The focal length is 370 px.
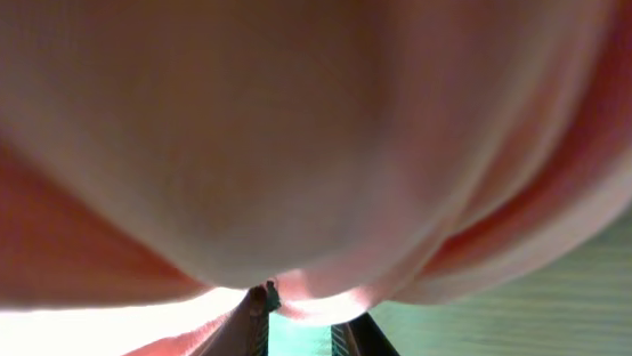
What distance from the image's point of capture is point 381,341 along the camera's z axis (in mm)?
66

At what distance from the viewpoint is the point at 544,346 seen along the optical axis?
0.10m

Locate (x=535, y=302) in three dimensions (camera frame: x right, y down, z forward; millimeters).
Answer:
(55, 31, 94)

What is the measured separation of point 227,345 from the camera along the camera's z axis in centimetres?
6.3

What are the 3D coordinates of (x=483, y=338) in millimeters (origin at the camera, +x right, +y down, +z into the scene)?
(47, 45, 104)

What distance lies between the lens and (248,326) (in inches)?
2.76

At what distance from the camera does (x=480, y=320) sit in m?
0.10

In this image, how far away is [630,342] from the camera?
0.09 m

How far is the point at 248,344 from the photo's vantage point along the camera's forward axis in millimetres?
64

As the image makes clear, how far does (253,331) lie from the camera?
0.227 feet

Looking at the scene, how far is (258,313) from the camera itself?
7.7cm
